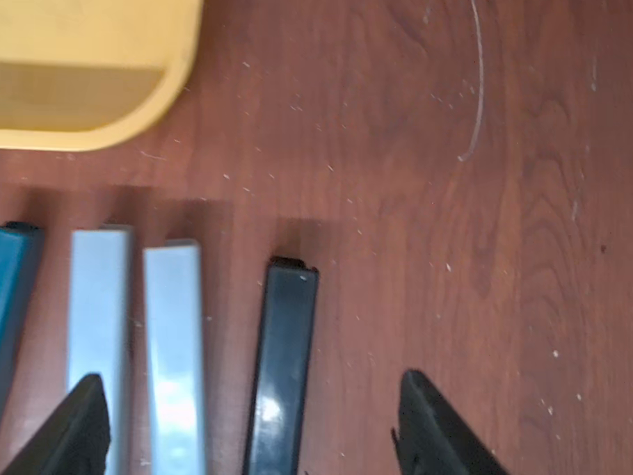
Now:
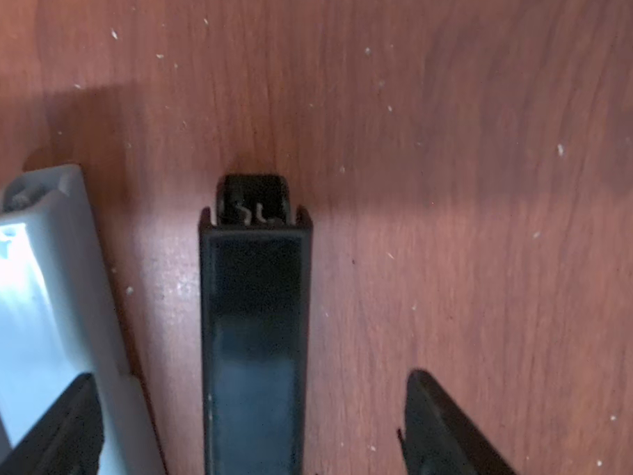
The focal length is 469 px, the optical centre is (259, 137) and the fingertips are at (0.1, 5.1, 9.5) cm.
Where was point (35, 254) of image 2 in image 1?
[190, 270]
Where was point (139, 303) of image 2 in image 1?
[213, 327]
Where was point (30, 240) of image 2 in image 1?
[190, 262]
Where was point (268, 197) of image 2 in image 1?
[294, 266]
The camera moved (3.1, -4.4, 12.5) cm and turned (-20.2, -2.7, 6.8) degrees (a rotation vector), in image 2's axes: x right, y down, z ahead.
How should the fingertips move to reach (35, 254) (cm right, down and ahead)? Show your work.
Match in image 1: (190, 270)
Lens distortion: small
With the camera's turn undone = (190, 270) rotated by (20.2, 2.7, -6.8) degrees = (221, 107)
Shift in x = 221 − 35 = 186 px
Pixels from centre = 221 − 259 = -38 px
Depth = (focal length × move right − pixels from centre × move ahead) / shift = (469 × 3.1 − (-38) × 12.5) / 186 = (1453.9 − (-475)) / 186 = 1928.9 / 186 = 10.4 cm
Right of the camera ≈ -4.9 cm
Down from the camera ≈ 2.4 cm
Offset = (right, down, depth) − fingertips = (-4.9, 2.4, 10.4) − (0.1, 5.1, 9.5) = (-5.0, -2.7, 0.9) cm
Between the fingers? no
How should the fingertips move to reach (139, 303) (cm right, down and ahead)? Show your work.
Match in image 1: (213, 327)
Lens distortion: small
With the camera's turn undone = (213, 327) rotated by (20.2, 2.7, -6.8) degrees = (250, 155)
Shift in y = 155 − 303 = -148 px
Pixels from centre = 155 − 137 = 18 px
Depth = (focal length × move down − pixels from centre × move ahead) / shift = (469 × (-4.4) − 18 × 12.5) / (-148) = (-2063.6 − 225) / (-148) = -2288.6 / (-148) = 15.5 cm
Right of the camera ≈ -4.0 cm
Down from the camera ≈ 5.1 cm
Offset = (right, down, depth) − fingertips = (-4.0, 5.1, 15.5) − (0.1, 5.1, 9.5) = (-4.1, 0.0, 6.0) cm
Between the fingers? no
